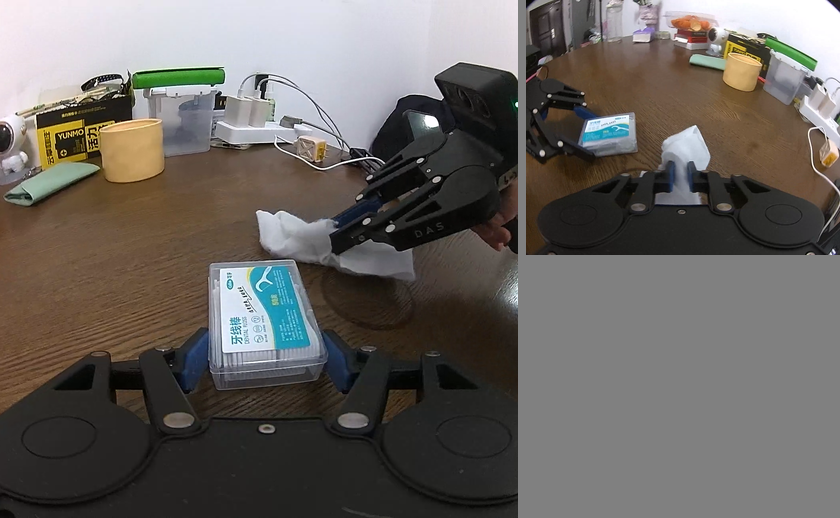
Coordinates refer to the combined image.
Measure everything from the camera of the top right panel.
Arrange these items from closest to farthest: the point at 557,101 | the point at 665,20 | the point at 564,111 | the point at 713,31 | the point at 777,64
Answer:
the point at 557,101, the point at 564,111, the point at 777,64, the point at 713,31, the point at 665,20

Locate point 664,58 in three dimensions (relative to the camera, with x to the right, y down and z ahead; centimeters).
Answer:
(-6.3, -23.7, 46.6)

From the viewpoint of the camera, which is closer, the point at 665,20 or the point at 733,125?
the point at 733,125

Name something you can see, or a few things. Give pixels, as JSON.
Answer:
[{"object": "clear glass bottle", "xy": [614, 23]}]

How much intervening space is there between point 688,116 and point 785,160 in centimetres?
18.1

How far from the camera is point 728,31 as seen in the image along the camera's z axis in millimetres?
496

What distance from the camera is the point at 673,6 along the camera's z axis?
0.648 meters

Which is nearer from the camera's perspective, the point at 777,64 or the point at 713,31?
the point at 777,64

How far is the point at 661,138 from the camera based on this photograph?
208 mm

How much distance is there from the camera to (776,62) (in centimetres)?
29.6

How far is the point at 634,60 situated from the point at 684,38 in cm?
28.3

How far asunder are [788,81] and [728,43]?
0.295 m

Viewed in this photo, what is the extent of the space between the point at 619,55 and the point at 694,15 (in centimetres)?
36.9

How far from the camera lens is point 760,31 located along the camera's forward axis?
41.4 centimetres

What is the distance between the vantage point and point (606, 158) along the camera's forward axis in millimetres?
174

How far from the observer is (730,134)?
0.747 ft

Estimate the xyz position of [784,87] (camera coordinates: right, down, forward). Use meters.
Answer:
(0.266, -0.105, 0.311)

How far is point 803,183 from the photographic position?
162 millimetres
